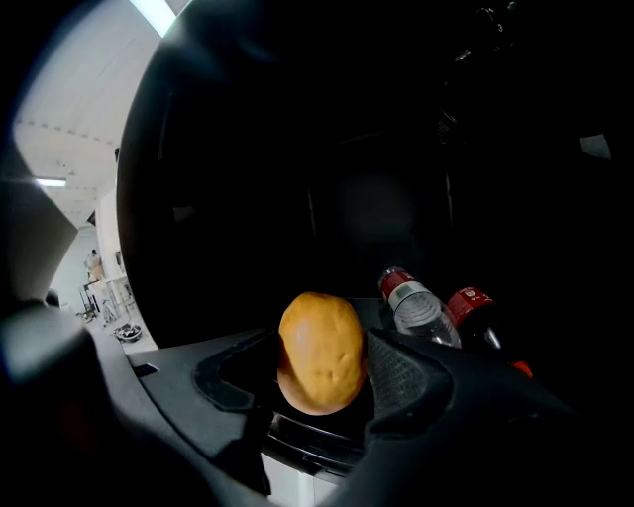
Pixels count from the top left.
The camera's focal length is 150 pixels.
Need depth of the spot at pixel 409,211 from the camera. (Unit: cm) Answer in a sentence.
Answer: It's 25.9 cm away.
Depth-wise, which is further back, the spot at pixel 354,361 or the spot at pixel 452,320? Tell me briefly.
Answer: The spot at pixel 452,320, by depth.
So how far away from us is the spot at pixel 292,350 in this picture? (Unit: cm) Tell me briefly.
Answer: About 8.5 cm.
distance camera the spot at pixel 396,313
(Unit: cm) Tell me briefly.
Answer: Depth: 17.8 cm.
